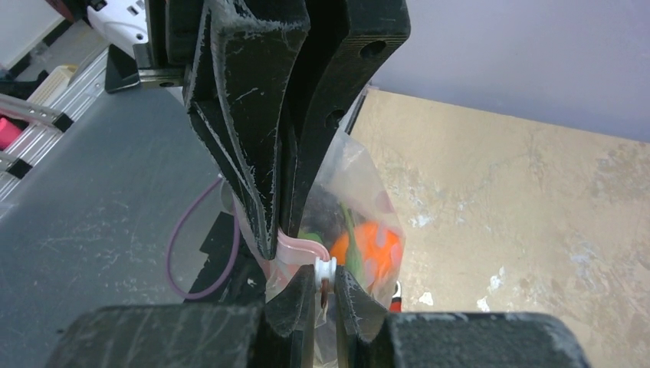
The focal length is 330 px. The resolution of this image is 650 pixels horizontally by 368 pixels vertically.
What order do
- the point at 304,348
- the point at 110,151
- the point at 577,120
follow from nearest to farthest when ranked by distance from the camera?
1. the point at 304,348
2. the point at 577,120
3. the point at 110,151

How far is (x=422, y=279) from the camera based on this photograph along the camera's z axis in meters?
0.437

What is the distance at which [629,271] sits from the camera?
1.369 ft

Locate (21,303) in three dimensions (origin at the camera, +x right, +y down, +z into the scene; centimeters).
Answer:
(-44.0, 16.3, 46.7)

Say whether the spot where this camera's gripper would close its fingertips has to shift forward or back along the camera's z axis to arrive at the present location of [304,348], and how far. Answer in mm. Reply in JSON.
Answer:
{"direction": "back", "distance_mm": 69}

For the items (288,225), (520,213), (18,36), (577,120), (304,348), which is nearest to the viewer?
(304,348)

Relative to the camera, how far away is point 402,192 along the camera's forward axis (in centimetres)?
50.3

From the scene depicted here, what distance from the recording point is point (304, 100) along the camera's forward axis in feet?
0.358

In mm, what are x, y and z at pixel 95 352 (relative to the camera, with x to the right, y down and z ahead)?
(-22, 16, 31)

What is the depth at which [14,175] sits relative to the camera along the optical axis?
0.573 metres

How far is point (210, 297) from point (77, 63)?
2434 millimetres

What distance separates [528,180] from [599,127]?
17.3 centimetres

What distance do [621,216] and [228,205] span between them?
1.837ft

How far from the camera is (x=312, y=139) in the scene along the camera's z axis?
122 millimetres

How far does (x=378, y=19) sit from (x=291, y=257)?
0.107m

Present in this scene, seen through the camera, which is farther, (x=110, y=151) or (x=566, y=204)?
(x=110, y=151)

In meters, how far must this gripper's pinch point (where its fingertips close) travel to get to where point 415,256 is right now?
0.333

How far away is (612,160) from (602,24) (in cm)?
20.0

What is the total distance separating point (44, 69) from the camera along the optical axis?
213.1 cm

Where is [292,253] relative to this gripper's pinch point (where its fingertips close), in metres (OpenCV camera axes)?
(-0.015, -0.006, 0.007)

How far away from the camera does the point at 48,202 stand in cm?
55.0

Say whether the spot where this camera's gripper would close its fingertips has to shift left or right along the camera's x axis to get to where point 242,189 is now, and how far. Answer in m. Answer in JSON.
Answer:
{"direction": "left", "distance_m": 0.038}

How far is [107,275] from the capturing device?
0.475 meters

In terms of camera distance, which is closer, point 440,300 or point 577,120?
point 440,300

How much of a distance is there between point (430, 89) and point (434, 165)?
0.168m

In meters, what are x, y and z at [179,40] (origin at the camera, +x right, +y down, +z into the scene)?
(-0.044, -0.043, 0.096)

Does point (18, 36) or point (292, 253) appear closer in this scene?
point (292, 253)
